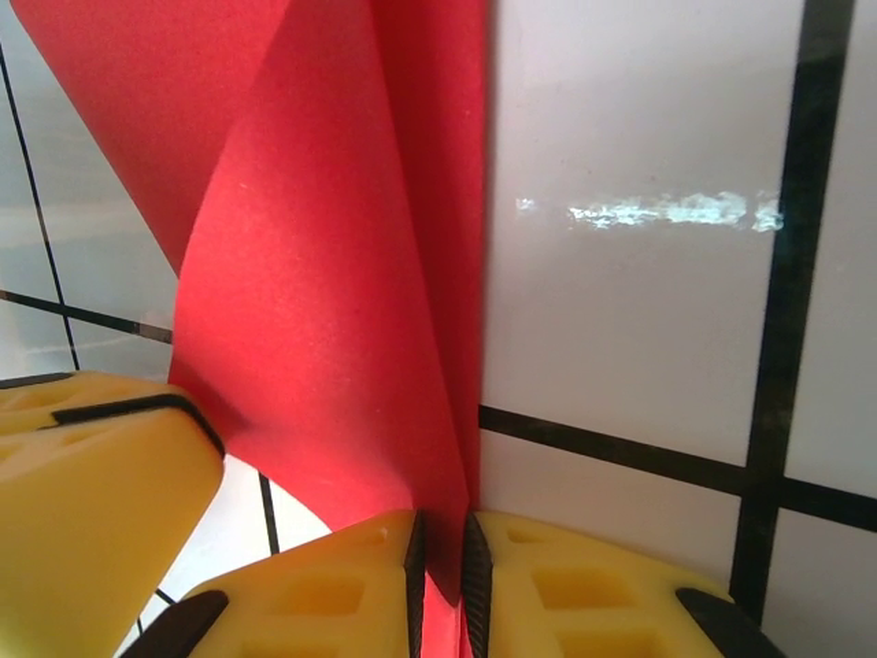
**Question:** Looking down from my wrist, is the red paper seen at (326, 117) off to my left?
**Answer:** yes

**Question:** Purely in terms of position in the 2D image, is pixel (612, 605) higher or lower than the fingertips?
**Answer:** lower

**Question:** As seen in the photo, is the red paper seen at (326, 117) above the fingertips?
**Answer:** yes

